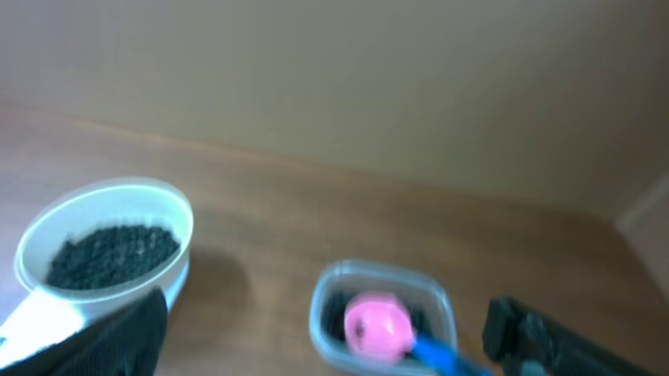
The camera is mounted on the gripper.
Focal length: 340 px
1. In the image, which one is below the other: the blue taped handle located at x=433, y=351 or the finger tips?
the blue taped handle located at x=433, y=351
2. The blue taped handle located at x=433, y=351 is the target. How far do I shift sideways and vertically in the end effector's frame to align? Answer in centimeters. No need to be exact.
right by 10, down by 22
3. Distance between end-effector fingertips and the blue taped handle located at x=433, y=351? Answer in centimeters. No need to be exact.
29
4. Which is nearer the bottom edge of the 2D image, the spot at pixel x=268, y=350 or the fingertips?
the spot at pixel x=268, y=350
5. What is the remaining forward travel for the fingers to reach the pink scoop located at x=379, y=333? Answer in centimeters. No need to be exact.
21
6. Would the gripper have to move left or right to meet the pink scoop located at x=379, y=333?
right
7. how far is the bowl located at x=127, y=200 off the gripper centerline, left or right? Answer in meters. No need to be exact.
left by 0.26
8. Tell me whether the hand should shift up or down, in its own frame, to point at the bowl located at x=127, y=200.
down
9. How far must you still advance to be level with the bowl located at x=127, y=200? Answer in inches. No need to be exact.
12
